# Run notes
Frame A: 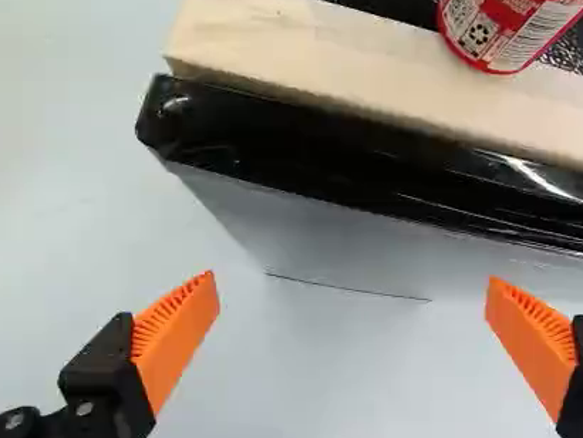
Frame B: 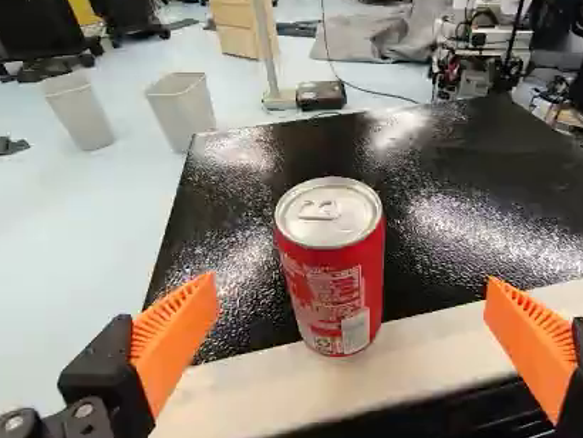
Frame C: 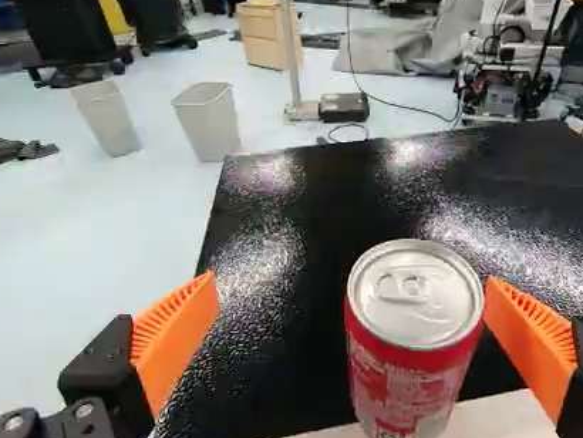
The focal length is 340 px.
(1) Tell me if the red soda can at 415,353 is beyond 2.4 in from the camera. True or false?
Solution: True.
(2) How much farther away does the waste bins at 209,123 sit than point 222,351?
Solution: Approx. 67.0 in.
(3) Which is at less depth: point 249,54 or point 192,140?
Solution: Point 192,140.
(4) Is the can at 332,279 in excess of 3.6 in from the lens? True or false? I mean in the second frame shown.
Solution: True.
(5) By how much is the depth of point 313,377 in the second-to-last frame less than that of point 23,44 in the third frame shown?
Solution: 195.3 in.
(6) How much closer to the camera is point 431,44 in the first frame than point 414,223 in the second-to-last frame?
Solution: 5.6 in.
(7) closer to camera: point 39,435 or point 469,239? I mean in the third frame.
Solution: Point 39,435.
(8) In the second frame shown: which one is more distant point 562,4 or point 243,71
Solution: Point 243,71.
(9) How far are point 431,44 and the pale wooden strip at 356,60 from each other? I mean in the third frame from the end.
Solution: Approx. 1.6 in.
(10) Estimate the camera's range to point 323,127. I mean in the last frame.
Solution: Approx. 92.2 in.
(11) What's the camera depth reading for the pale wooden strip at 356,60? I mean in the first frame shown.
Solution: Approx. 6.3 in.
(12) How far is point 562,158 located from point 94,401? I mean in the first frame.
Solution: Approx. 8.5 in.
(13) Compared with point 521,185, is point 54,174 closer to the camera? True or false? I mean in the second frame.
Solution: False.
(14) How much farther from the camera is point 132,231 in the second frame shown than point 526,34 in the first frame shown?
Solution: 61.3 in.
